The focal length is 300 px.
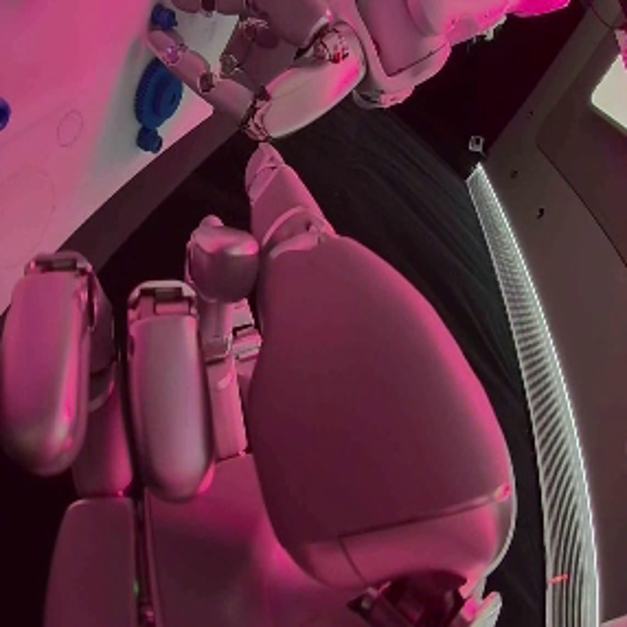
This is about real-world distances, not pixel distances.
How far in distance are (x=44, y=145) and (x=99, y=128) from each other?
55 mm

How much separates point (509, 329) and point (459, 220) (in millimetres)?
863

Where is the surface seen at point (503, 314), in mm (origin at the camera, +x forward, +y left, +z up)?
(1972, -1425, -35)

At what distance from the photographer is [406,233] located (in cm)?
156.5

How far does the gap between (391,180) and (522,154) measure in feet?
6.397

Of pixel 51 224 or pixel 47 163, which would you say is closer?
pixel 47 163

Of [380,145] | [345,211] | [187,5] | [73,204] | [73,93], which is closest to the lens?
[73,93]

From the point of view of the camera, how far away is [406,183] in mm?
1925

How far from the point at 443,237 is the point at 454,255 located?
121mm

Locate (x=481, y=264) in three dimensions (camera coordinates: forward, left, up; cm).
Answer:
(215.8, -135.7, 29.2)

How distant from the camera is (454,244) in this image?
1950 millimetres

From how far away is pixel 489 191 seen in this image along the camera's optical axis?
283.4 cm

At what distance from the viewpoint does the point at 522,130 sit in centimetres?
251.9

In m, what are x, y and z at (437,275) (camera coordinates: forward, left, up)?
(1.556, -0.689, 0.160)

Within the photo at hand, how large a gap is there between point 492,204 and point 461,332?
2015mm

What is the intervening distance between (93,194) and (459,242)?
7.449 feet

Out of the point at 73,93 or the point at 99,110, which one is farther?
the point at 99,110

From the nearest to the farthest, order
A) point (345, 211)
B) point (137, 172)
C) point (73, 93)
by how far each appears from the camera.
point (73, 93) < point (137, 172) < point (345, 211)

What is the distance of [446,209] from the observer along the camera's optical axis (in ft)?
7.255

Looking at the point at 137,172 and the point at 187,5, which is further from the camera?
the point at 137,172

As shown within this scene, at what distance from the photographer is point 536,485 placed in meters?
1.257

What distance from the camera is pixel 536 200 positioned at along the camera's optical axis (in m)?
2.225

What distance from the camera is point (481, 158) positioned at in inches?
118.86
